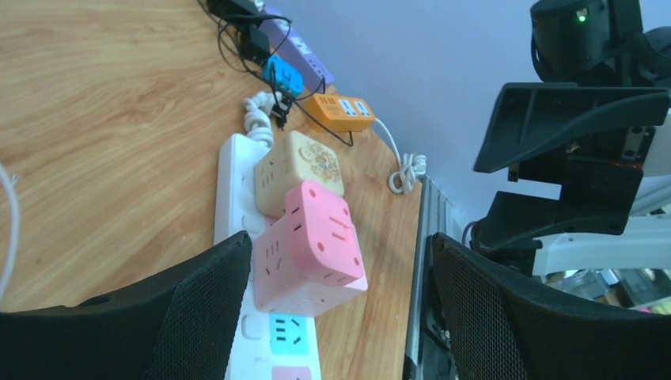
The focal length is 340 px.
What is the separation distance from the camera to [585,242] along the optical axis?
405mm

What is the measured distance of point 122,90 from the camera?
299 millimetres

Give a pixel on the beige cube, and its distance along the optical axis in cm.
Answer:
[305, 170], 27.3 cm

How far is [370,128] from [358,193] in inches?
8.75

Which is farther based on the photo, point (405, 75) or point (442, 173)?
point (442, 173)

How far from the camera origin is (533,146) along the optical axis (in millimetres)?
218

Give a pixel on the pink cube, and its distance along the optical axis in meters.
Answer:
(313, 245), 0.196 meters

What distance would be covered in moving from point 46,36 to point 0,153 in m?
0.124

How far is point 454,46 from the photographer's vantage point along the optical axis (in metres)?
0.614

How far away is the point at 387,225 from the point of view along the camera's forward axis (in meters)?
0.516

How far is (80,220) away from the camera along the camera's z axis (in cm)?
22.0

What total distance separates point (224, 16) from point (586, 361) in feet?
1.813

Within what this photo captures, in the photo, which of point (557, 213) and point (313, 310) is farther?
point (557, 213)

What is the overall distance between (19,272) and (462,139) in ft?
2.238

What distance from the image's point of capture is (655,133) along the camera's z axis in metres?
0.239

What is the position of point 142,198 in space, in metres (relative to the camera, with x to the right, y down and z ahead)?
(-0.152, 0.004, 0.259)

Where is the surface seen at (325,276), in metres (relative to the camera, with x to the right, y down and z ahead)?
(-0.010, 0.050, 0.207)

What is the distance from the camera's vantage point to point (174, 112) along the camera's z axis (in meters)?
0.330

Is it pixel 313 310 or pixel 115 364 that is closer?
pixel 115 364
